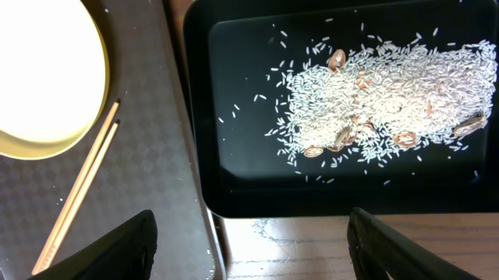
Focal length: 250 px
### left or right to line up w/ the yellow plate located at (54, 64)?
In this image, the yellow plate located at (54, 64) sits on the gripper's left.

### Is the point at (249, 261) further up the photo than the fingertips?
No.

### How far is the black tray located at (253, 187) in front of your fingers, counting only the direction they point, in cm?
Measured along the approach axis, the fingertips are short of the black tray located at (253, 187) by 14.4 cm.

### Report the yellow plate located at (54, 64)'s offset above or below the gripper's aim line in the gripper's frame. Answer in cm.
The up/down offset of the yellow plate located at (54, 64) from the tool axis, in the gripper's frame, is 3.4 cm up.

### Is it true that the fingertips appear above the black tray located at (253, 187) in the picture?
No.

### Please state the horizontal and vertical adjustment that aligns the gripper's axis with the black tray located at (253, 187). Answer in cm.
Aligning the claw with the black tray located at (253, 187) in gripper coordinates takes 0.6 cm right and 8.1 cm down.

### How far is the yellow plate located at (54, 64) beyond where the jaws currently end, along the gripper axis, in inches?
Measured along the approach axis, the fingertips are short of the yellow plate located at (54, 64) by 7.5 in.

